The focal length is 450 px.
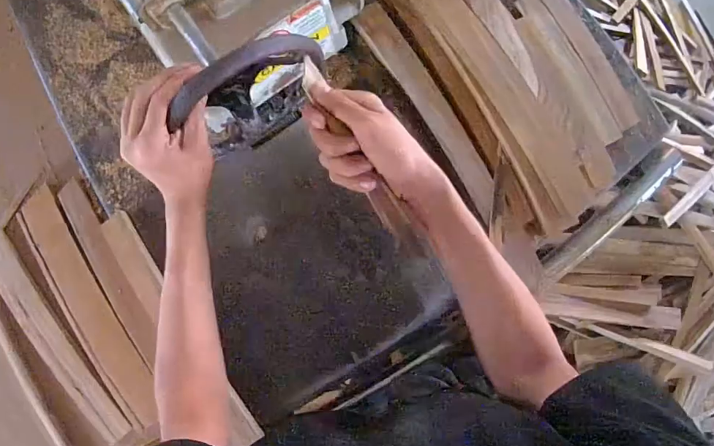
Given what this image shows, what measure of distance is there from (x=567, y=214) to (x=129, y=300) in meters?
0.679

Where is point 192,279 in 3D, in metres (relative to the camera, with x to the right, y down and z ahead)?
(-0.157, 0.055, 0.411)

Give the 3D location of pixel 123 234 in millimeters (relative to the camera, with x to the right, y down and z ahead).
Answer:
(-375, 18, 657)

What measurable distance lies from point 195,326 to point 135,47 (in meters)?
0.555

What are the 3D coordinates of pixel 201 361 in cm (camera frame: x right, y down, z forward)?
(-14.6, 13.4, 39.7)

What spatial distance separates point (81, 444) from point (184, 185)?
60.0 cm

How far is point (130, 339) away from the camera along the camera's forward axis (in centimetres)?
64.2

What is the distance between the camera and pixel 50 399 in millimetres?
639

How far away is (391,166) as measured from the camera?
39.0 cm

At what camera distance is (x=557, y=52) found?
2.006 ft

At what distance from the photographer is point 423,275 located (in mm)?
651

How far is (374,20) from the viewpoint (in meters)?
0.639

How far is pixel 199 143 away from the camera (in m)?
0.389

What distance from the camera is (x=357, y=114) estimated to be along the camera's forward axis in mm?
385

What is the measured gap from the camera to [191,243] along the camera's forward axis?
1.355ft
